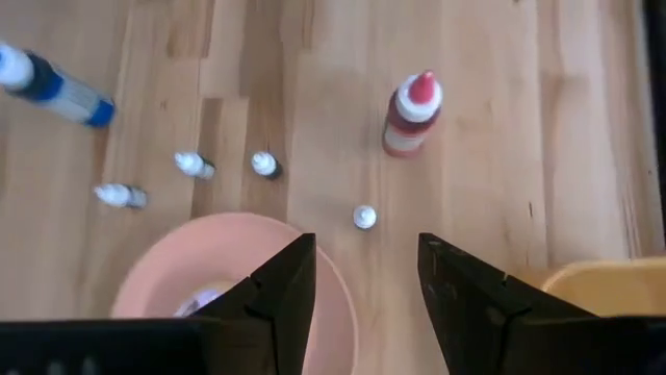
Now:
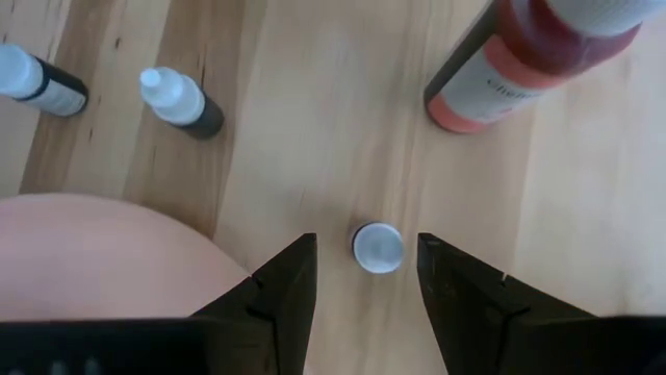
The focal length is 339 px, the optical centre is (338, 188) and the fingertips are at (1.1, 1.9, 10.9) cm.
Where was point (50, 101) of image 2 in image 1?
[204, 173]
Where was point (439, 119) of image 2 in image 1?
[390, 151]
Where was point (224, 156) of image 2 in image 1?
[285, 186]
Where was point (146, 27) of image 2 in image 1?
[237, 130]
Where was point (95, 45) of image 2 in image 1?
[214, 143]
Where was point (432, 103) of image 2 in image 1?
[384, 144]
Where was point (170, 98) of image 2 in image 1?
[263, 164]
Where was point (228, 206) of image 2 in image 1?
[291, 210]
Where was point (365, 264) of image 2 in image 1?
[359, 223]
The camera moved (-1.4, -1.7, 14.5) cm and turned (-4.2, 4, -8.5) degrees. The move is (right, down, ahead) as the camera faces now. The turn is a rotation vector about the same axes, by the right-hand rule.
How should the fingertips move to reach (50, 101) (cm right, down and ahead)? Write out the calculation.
Match in image 1: (204, 173)
Lens distortion: small
Corrected for the turn = (204, 173) rotated by (4.2, -4, 8.5) degrees = (180, 125)
Disparity in x = 180 - 50 = 130 px
Pixels from centre = 180 - 338 = -158 px
Depth = (focal length × move right - pixels from centre × move ahead) / disparity = (339 × (-1.4) - (-158) × 14.5) / 130 = (-474.6 - (-2291)) / 130 = 1816.4 / 130 = 14.0 cm
Right of the camera ≈ -12.1 cm
Down from the camera ≈ -3.6 cm
Offset = (right, down, depth) - fingertips = (-12.1, -3.6, 14.0) - (1.1, 1.9, 10.9) = (-13.2, -5.5, 3.1) cm
Is that point where the fingertips would close? no
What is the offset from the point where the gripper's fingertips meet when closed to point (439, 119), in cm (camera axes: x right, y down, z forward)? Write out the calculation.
Match in image 1: (390, 151)
Lens distortion: small
Corrected for the turn = (390, 151) rotated by (4.2, -4, 8.5) degrees = (373, 133)
Disparity in x = 373 - 439 = -66 px
Pixels from centre = 373 - 338 = 35 px
Depth = (focal length × move right - pixels from centre × move ahead) / disparity = (339 × (-1.4) - 35 × 14.5) / (-66) = (-474.6 - 507.5) / (-66) = -982.1 / (-66) = 14.9 cm
Right of the camera = (x - centre x) × depth / focal length = (439 - 338) × 14.9 / 339 = 4.4 cm
Down from the camera = (y - centre y) × depth / focal length = (119 - 188) × 14.9 / 339 = -3.0 cm
Offset = (right, down, depth) - fingertips = (4.4, -3.0, 14.9) - (1.1, 1.9, 10.9) = (3.3, -4.9, 4.0) cm
Is that point where the fingertips would close? no
